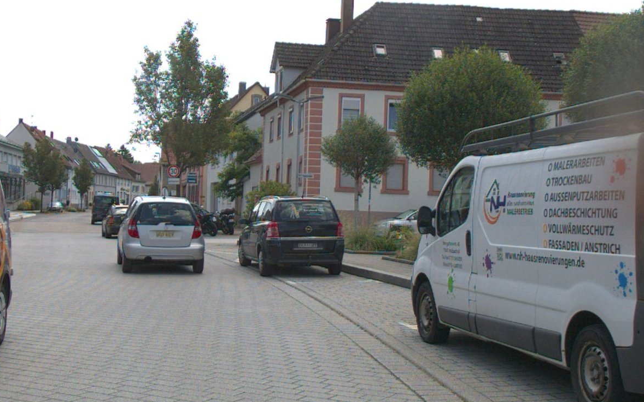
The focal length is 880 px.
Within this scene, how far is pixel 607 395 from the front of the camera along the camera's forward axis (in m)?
6.40

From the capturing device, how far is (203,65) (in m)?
45.3

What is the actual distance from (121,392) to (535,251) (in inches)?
138

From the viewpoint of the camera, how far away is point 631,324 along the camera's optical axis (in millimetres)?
5991

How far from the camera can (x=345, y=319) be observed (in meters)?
11.5

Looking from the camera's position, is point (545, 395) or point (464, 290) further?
point (464, 290)

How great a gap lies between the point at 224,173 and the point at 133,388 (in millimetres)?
54137

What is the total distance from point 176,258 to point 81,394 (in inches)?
446

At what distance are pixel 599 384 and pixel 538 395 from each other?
2.44 feet

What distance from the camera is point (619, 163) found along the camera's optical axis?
618cm

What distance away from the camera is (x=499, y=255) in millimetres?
7940

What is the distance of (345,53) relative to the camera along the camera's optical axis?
4385 cm

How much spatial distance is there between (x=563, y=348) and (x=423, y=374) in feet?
5.22

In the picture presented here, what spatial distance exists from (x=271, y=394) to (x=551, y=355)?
2.23 m

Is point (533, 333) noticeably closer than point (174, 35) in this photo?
Yes

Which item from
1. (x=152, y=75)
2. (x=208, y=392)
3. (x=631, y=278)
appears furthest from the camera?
(x=152, y=75)

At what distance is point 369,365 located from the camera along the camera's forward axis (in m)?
8.50

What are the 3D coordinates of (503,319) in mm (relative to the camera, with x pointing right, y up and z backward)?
(1590, -989, -7898)

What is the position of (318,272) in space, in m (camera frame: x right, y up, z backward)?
(-0.07, -1.45, -18.78)

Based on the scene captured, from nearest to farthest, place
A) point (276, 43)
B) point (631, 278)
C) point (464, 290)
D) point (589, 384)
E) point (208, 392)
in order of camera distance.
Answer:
point (631, 278) < point (589, 384) < point (208, 392) < point (464, 290) < point (276, 43)

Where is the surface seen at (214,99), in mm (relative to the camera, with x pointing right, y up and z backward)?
(-5418, 4838, -43981)

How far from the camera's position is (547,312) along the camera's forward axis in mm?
7052
